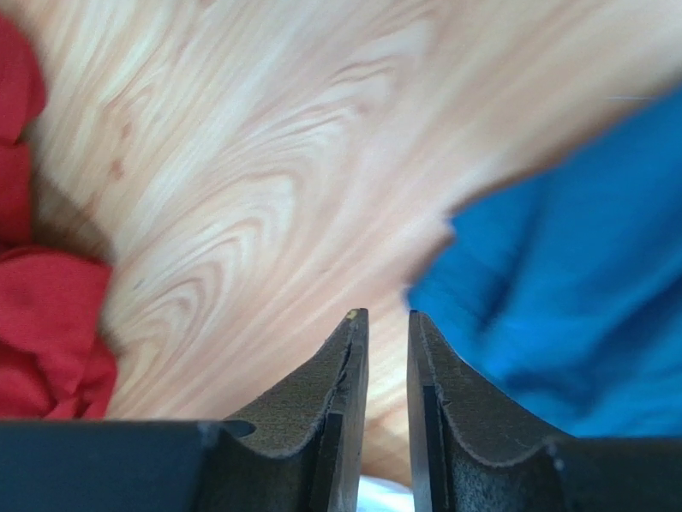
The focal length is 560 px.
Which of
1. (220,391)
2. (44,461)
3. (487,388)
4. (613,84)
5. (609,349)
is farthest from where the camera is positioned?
(220,391)

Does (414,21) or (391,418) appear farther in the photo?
(391,418)

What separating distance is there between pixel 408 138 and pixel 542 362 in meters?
0.115

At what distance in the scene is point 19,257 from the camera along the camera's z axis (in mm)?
261

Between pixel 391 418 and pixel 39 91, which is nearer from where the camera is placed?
pixel 39 91

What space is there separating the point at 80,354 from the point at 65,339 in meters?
0.012

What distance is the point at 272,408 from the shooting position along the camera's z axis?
0.083m

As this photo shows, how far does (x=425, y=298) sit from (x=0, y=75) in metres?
0.202

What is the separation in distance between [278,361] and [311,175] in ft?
0.377

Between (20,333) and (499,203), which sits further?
(20,333)

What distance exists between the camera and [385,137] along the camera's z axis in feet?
0.757

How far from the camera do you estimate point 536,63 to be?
20.0 cm

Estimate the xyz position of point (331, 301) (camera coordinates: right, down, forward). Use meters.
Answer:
(-0.004, 0.023, 0.281)

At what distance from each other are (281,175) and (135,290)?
0.385 ft

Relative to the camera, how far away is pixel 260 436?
70 millimetres

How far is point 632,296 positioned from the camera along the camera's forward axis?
0.685 feet

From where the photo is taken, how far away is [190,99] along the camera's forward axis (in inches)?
9.75

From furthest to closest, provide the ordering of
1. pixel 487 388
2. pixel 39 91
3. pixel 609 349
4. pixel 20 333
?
1. pixel 20 333
2. pixel 39 91
3. pixel 609 349
4. pixel 487 388

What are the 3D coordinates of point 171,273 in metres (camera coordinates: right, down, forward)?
(-0.088, 0.009, 0.300)

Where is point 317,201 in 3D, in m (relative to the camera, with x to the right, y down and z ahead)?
(-0.010, -0.025, 0.255)

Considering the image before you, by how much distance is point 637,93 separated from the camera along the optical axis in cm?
19.4

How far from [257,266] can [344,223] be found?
5.4 centimetres

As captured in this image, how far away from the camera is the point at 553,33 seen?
0.193m
